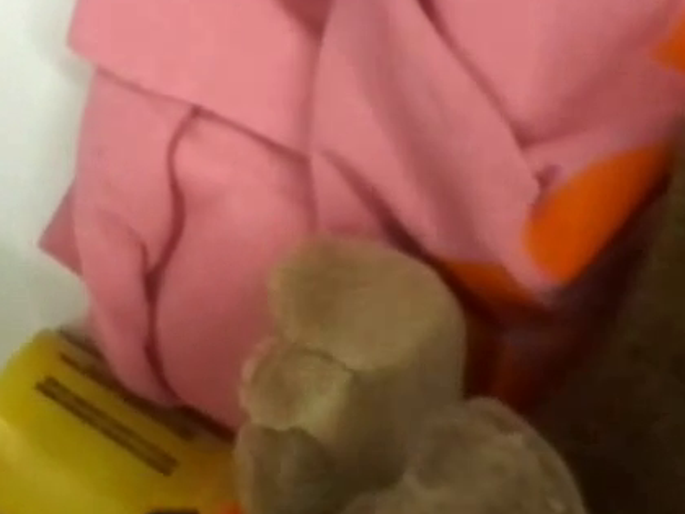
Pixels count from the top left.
Would you say the spot at (x=377, y=447) sits under 0.33 meters away from the camera? Return a boolean. -> true
Would you say the spot at (x=269, y=452) sits under 0.09 meters away from the camera? Return a boolean. -> false
Would you say the spot at (x=116, y=142) sits under 0.15 meters away from the camera? Return a boolean. -> false
Would you say the spot at (x=348, y=371) sits under 0.44 meters away from the camera? Return a boolean. -> true
Would you say the spot at (x=651, y=431) sits under 0.08 meters away from the camera? Return a boolean. -> false
